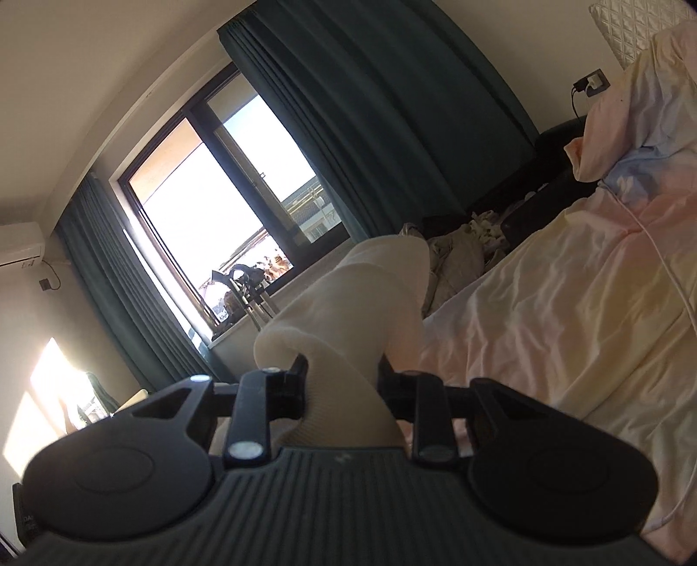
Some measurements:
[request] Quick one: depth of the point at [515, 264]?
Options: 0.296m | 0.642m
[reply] 0.642m
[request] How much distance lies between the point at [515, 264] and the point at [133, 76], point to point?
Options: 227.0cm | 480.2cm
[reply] 227.0cm
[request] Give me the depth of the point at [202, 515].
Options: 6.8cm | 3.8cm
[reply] 3.8cm
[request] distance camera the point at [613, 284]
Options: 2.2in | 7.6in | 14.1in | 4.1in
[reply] 14.1in
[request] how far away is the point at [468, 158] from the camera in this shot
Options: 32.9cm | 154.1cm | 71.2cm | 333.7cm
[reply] 154.1cm
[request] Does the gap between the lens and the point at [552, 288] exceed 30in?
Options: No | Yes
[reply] No
